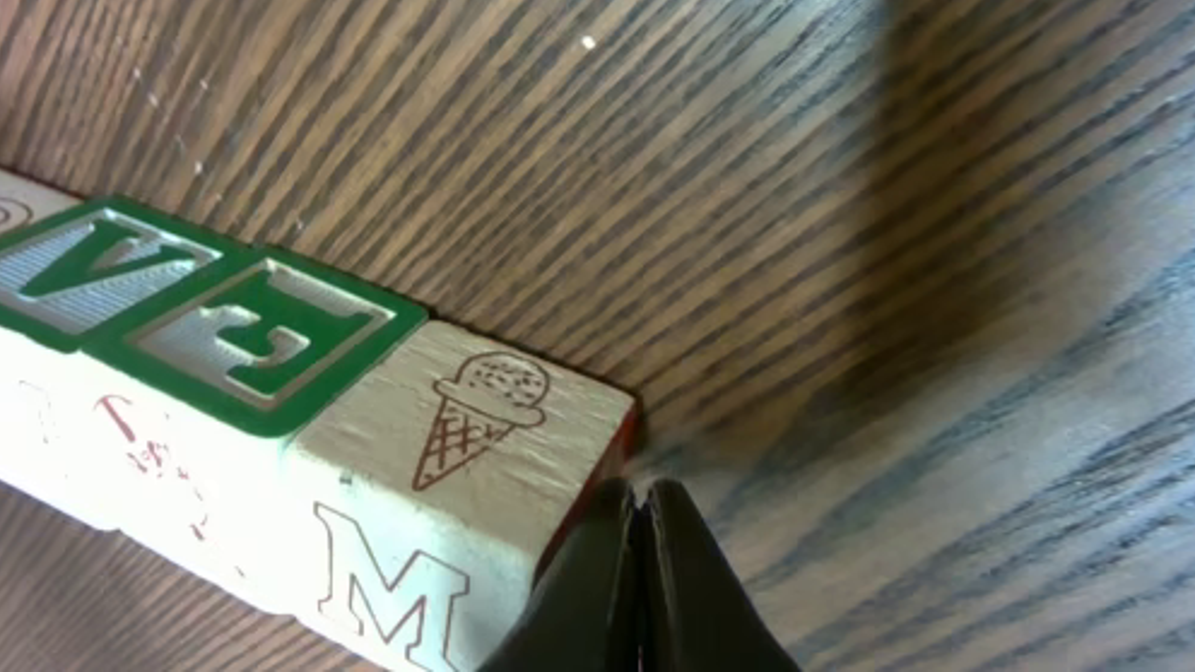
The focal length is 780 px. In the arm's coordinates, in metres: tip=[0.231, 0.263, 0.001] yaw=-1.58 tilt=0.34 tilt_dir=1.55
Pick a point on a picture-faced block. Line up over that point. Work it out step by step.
Picture-faced block: at (454, 454)
Going straight down, the gripper lands at: (664, 460)
Error right in the image: about -0.018 m
Error up in the image: about 0.012 m
Image right, in the arm's axes = (cos(yaw), sin(yaw)) = (cos(-1.58), sin(-1.58)) = (-0.009, -1.000)
Image up, in the arm's axes = (-sin(yaw), cos(yaw)) = (1.000, -0.009)
Move = error right * image right + error up * image up = -0.018 * (-0.009, -1.000) + 0.012 * (1.000, -0.009) = (0.012, 0.018) m
Goal = tip + move = (0.231, 0.263) + (0.012, 0.018) = (0.243, 0.281) m
Length of the move = sqrt(0.012^2 + 0.018^2) = 0.022 m
Lined up before moving (within 0.02 m)? 0.022 >= 0.02, so no
